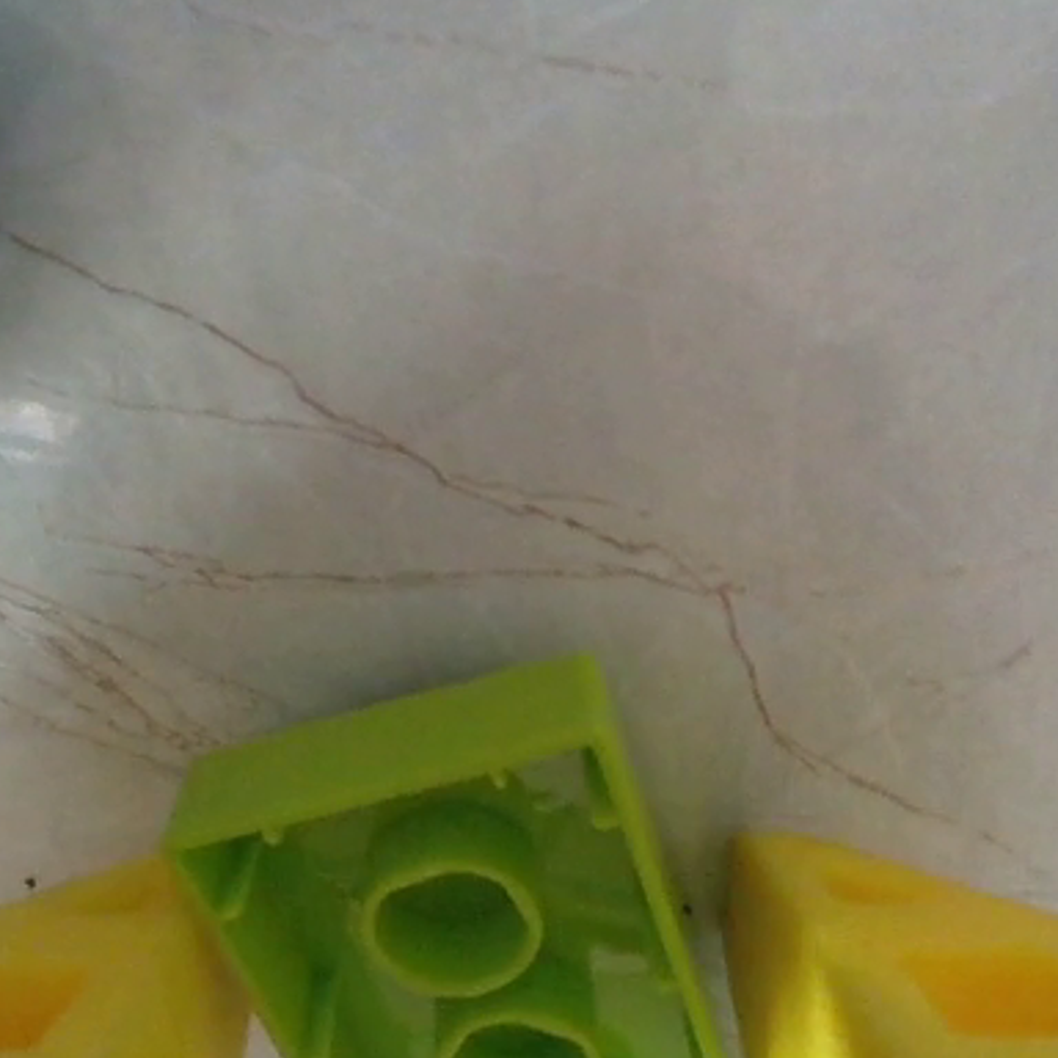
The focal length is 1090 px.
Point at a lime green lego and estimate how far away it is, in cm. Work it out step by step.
Position in the image: (425, 872)
Endpoints: (259, 1014), (666, 885)
Span in the image = sqrt((666 - 259)^2 + (1014 - 885)^2) = 427 px
Actual span ≈ 3.2 cm
Distance = focal length * actual span / span in the image = 1090 * 3.2 / 427 = 8.2 cm
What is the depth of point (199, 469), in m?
0.076
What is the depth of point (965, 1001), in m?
0.071
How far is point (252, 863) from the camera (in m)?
0.082
